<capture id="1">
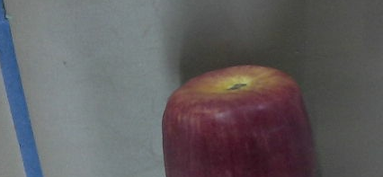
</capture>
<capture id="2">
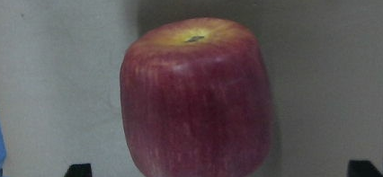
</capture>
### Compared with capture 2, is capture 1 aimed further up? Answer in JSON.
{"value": "yes"}

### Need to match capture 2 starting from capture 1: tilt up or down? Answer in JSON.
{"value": "down"}

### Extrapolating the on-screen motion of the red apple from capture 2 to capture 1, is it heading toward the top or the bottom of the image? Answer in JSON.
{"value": "the bottom"}

